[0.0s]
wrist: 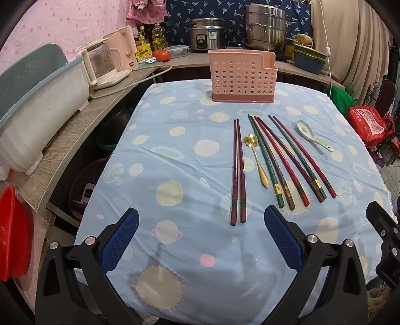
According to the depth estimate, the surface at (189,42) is 100.9 centimeters from the camera.
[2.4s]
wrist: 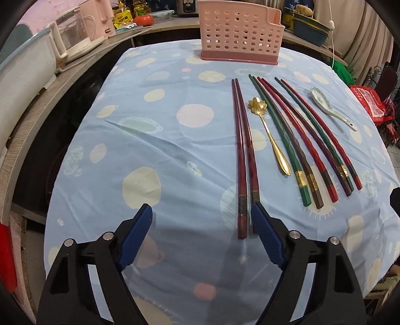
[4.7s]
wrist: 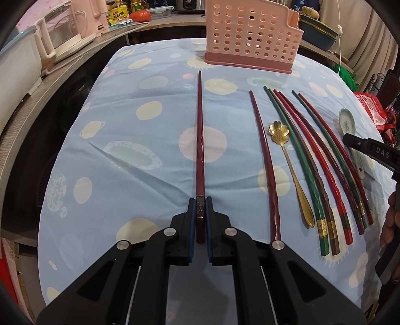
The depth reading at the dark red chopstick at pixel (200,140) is 15.3 centimeters.
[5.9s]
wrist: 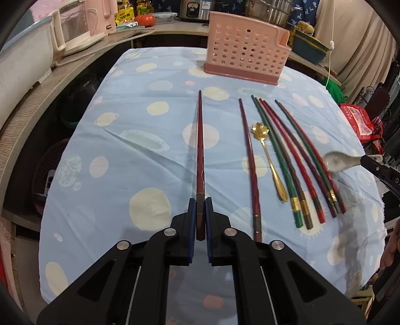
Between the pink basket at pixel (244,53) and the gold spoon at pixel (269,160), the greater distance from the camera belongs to the pink basket.
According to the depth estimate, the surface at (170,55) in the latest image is 34.6 centimeters from the camera.
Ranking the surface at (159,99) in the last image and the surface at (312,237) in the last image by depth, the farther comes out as the surface at (159,99) in the last image.
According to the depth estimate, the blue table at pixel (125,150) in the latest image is 18.0 centimeters from the camera.
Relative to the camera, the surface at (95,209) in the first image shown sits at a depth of 22.5 centimeters.
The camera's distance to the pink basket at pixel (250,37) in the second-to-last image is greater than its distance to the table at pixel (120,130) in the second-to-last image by 2.5 centimeters.
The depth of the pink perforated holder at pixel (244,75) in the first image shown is 34.0 centimeters.
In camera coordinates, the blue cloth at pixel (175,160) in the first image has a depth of 27.9 centimeters.
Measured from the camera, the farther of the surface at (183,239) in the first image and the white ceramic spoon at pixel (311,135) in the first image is the white ceramic spoon at pixel (311,135) in the first image.
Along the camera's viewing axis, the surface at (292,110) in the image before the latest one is 18.1 centimeters out.
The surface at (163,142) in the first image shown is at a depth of 31.6 centimeters.
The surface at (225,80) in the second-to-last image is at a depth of 21.4 centimeters.
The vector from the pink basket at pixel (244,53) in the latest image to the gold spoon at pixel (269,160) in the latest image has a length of 23.3 centimeters.
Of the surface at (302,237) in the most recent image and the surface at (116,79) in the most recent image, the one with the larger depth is the surface at (116,79) in the most recent image.
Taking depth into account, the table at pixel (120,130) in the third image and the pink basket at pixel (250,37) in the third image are 25.6 centimeters apart.
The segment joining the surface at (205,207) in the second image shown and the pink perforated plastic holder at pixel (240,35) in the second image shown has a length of 32.3 centimeters.
